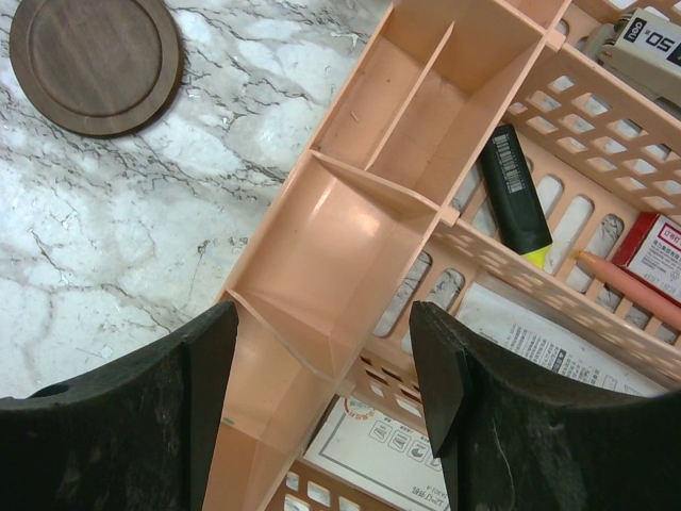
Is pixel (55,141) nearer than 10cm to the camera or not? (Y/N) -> N
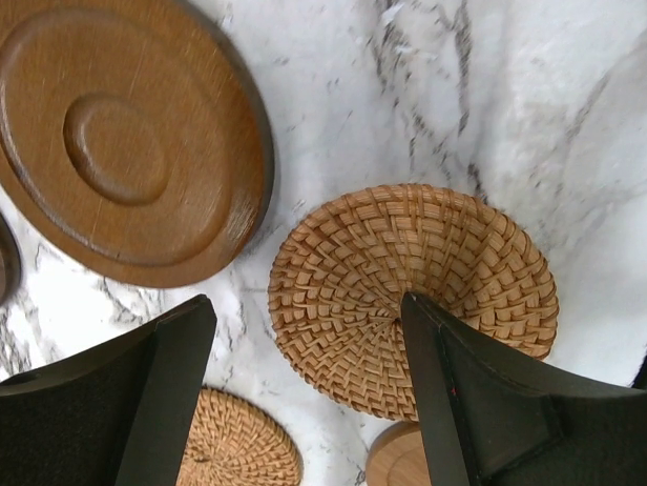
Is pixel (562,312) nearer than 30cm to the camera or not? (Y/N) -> Y
